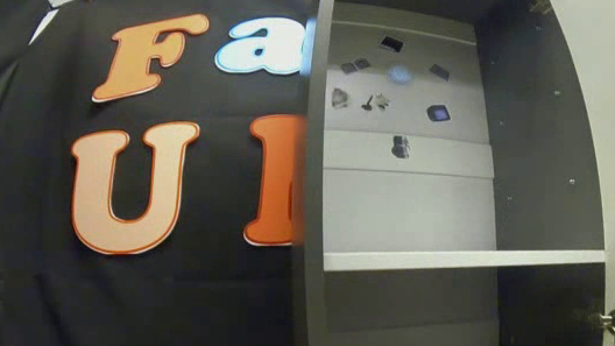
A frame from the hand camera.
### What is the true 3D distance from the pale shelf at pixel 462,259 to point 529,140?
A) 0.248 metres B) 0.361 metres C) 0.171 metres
B) 0.361 metres

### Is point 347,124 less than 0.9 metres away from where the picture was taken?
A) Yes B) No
A) Yes

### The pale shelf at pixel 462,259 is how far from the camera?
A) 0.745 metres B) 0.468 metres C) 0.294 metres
C) 0.294 metres

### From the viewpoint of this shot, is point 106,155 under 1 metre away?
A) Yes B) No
A) Yes

